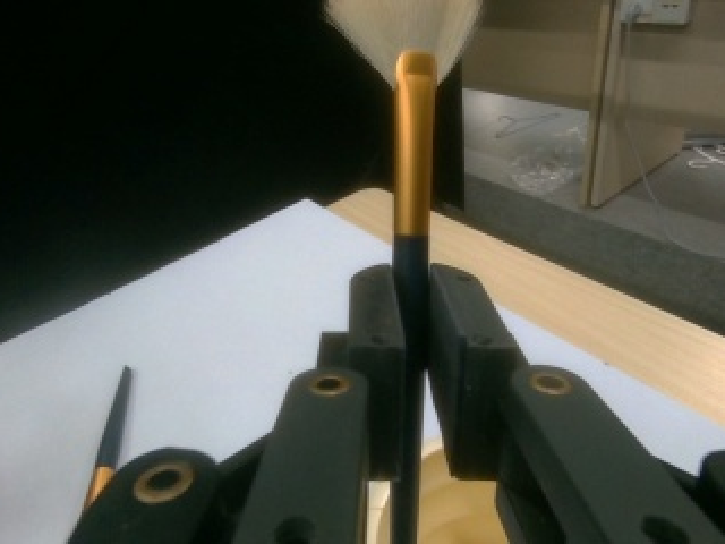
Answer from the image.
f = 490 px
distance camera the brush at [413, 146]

I'd estimate 87 mm.

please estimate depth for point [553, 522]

Roughly 62 mm.

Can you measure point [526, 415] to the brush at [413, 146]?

Roughly 49 mm in a straight line.

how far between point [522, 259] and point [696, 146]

About 1934 mm.

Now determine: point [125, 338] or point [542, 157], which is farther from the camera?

The more distant is point [542, 157].

